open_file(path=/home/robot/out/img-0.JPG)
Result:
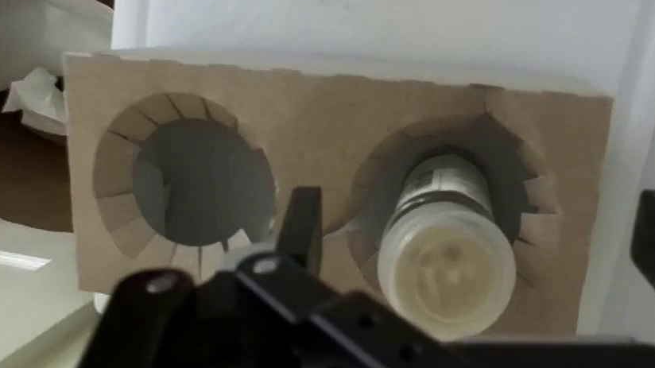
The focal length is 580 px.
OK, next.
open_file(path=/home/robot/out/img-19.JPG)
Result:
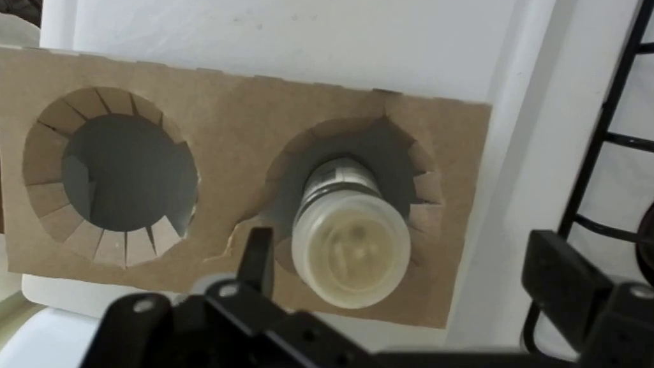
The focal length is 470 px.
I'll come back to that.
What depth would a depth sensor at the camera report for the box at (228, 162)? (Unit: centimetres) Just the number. 20.8
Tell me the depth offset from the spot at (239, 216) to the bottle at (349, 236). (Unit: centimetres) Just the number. -3.6
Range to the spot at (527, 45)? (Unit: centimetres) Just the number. 27.3
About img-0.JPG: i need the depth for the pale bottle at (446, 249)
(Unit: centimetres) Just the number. 19.2
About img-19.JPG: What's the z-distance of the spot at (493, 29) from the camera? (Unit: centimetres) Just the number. 27.1
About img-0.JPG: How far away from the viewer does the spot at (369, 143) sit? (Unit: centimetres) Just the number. 22.5
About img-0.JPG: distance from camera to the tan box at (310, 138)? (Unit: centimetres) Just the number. 22.9
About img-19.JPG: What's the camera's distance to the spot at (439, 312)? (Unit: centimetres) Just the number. 22.4
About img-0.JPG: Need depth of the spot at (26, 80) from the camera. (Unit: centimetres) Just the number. 52.4
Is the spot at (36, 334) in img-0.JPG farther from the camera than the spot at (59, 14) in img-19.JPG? yes
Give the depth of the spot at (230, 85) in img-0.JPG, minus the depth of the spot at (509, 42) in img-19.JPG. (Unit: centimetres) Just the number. -4.2
